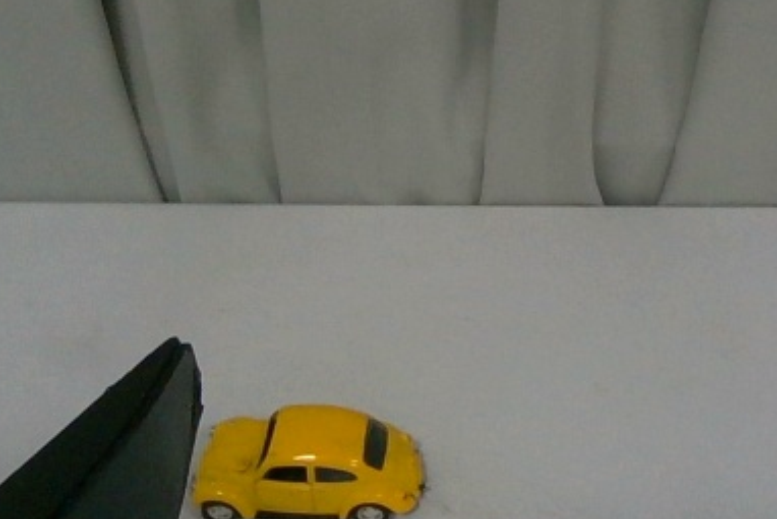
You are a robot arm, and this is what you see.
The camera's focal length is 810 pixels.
need to line the fingers up with the toy at 312,463, which way, left or right? Return JSON. -> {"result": "left"}
Depth reading at the toy at 312,463, in inches? Roughly is fine. Return JSON. -> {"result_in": 14}
up or down in the cam view to aim at the toy at 312,463
Return JSON. -> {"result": "down"}
